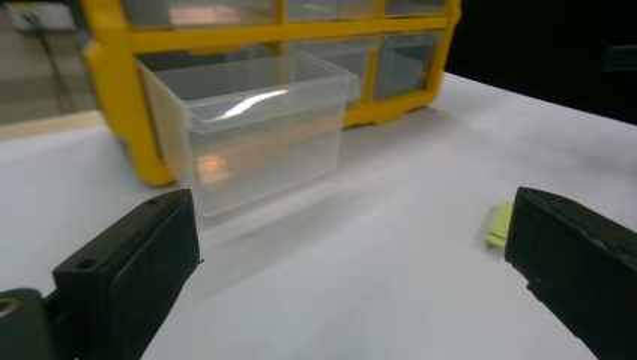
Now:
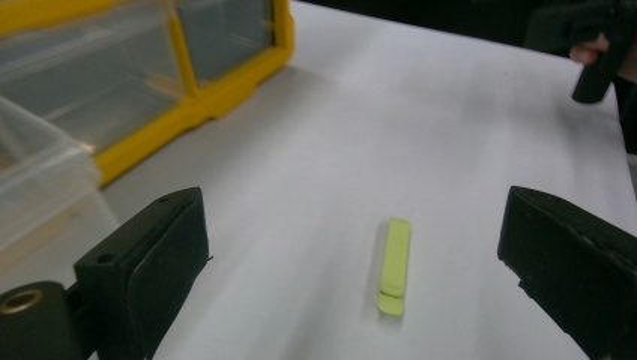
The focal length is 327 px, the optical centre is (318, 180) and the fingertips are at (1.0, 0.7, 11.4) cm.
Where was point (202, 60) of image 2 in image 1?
[379, 85]
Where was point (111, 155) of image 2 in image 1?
[305, 125]
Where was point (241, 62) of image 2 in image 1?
[399, 94]
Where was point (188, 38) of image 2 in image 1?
[377, 66]
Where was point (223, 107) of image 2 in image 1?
[382, 118]
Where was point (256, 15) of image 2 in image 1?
[416, 68]
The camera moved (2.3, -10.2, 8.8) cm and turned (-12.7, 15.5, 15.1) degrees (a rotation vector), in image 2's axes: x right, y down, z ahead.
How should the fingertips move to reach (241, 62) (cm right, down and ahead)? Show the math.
Match in image 1: (399, 94)
Lens distortion: small
Without the rotation = (399, 94) rotated by (12.7, -15.5, -15.1) degrees = (276, 5)
Shift in y = 5 − 62 = -57 px
Pixels from centre = 5 − 180 = -175 px
Depth = (focal length × move down − pixels from centre × move ahead) / shift = (327 × (-10.2) − (-175) × 8.8) / (-57) = (-3335.4 − (-1540)) / (-57) = -1795.4 / (-57) = 31.5 cm
Right of the camera = (x − centre x) × depth / focal length = (241 − 318) × 31.5 / 327 = -7.4 cm
Down from the camera = (y − centre y) × depth / focal length = (62 − 180) × 31.5 / 327 = -11.4 cm
From the fingertips = (right, down, depth) − fingertips = (-7.4, -11.4, 31.5) − (1.0, 0.7, 11.4) = (-8.4, -12.1, 20.1) cm
Between the fingers? no
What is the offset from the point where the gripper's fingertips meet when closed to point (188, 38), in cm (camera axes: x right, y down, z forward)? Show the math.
Match in image 1: (377, 66)
Lens distortion: small
Without the rotation = (377, 66) rotated by (12.7, -15.5, -15.1) degrees = (244, -24)
Shift in y = -24 − 38 = -62 px
Pixels from centre = -24 − 180 = -204 px
Depth = (focal length × move down − pixels from centre × move ahead) / shift = (327 × (-10.2) − (-204) × 8.8) / (-62) = (-3335.4 − (-1795.2)) / (-62) = -1540.2 / (-62) = 24.8 cm
Right of the camera ≈ -10.0 cm
Down from the camera ≈ -10.9 cm
From the fingertips = (right, down, depth) − fingertips = (-10.0, -10.9, 24.8) − (1.0, 0.7, 11.4) = (-11.0, -11.6, 13.4) cm
Between the fingers? no
